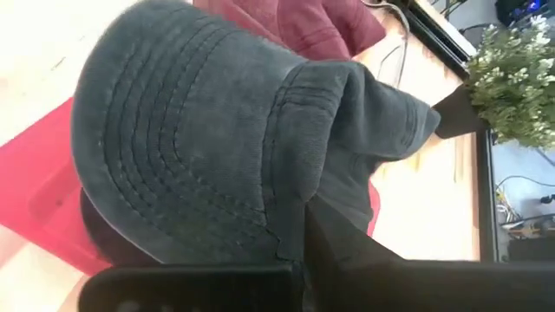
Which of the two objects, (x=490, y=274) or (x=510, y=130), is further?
(x=510, y=130)

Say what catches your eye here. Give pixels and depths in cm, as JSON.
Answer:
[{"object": "small potted plant", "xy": [516, 78], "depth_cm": 35.2}, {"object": "stitched brim", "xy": [173, 156], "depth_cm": 11.3}, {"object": "crown", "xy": [286, 187], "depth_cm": 11.0}]

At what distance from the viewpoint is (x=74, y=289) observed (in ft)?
0.656

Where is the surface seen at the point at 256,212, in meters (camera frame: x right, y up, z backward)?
(-0.008, -0.022, -0.114)

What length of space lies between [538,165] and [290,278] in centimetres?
387.4

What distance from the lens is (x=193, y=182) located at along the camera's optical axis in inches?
4.45

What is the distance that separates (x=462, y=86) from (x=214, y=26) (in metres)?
0.459

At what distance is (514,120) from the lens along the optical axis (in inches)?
14.85

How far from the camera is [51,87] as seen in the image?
237 mm

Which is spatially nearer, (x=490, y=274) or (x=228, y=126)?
(x=490, y=274)

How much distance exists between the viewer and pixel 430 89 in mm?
551

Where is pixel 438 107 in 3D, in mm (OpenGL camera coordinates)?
(288, 90, -494)

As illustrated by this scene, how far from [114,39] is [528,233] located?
9.379 ft

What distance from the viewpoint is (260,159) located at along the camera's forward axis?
11.2 cm

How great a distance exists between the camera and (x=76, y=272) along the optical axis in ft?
0.669

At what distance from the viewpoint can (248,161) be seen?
11.2cm

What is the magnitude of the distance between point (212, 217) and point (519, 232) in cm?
279.2

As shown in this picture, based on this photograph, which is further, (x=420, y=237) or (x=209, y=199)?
(x=420, y=237)
